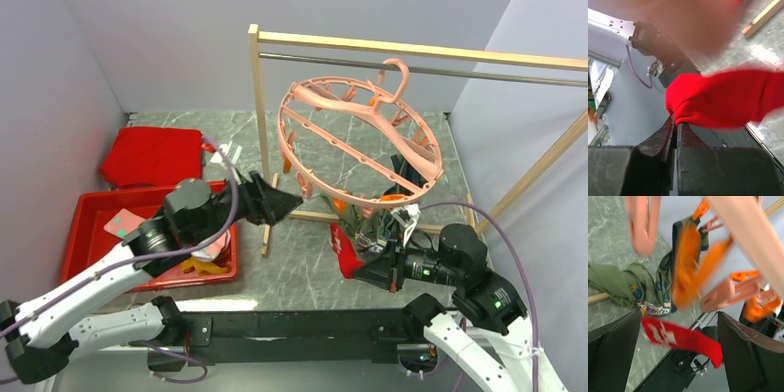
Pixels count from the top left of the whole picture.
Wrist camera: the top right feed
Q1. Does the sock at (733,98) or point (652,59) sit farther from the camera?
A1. point (652,59)

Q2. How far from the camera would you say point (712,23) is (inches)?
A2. 19.6 inches

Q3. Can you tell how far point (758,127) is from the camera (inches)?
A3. 13.5 inches

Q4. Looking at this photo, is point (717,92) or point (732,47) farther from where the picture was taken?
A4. point (732,47)

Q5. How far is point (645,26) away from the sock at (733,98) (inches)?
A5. 16.9 inches

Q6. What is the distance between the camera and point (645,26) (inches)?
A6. 19.3 inches

